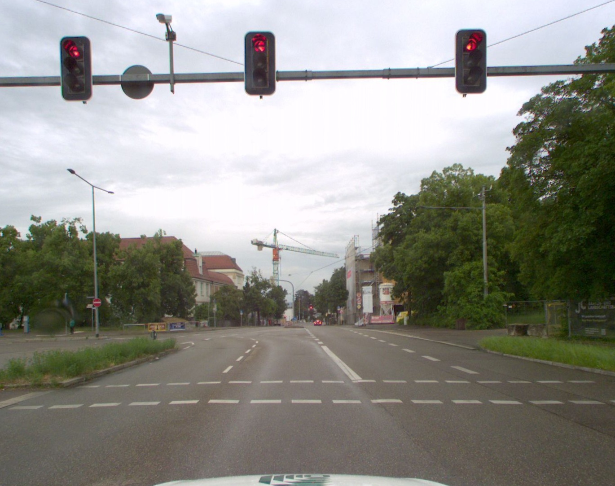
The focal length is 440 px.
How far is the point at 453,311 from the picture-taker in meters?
34.8

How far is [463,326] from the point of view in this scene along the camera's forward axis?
110ft

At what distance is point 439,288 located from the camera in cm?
3972

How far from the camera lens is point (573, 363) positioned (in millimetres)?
12018

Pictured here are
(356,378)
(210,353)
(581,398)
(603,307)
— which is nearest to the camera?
(581,398)

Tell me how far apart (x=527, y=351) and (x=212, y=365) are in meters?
10.4

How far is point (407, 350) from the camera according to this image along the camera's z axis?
17376mm

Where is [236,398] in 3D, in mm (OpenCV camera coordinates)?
(-1262, 2722, 7363)

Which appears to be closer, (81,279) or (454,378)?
(454,378)

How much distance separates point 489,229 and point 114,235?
156 feet

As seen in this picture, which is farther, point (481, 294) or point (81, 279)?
point (81, 279)

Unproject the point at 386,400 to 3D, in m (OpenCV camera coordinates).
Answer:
(1.35, 2.66, 7.23)

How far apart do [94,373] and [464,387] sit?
901 centimetres

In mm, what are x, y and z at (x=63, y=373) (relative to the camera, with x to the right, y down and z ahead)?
(-6102, 3181, 10216)

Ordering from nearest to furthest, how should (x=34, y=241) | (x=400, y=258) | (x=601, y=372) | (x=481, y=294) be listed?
(x=601, y=372), (x=481, y=294), (x=400, y=258), (x=34, y=241)

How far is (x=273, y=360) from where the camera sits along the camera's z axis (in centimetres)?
1371

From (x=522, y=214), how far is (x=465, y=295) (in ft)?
58.5

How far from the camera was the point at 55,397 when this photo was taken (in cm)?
807

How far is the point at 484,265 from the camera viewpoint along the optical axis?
114 feet

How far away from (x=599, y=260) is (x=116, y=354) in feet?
59.5

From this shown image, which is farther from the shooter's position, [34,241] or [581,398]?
[34,241]

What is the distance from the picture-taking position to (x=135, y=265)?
166 feet

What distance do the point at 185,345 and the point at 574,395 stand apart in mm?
18173
